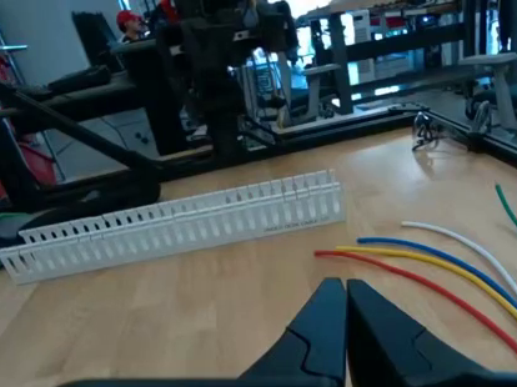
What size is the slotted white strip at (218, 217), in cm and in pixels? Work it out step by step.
True span ≈ 39.3 cm
Opposite edges: (2, 261), (343, 193)
Span in the image = √((343 - 2)² + (261 - 193)²) = 348 px
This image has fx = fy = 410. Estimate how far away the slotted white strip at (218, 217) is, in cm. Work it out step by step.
Distance = focal length × true span / span in the image = 410 × 39.3 / 348 = 46.3 cm
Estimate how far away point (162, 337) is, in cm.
34.7
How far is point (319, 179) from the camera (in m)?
0.50
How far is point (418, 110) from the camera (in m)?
0.74
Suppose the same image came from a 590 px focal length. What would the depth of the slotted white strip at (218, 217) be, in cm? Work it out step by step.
Distance = focal length × true span / span in the image = 590 × 39.3 / 348 = 66.6 cm
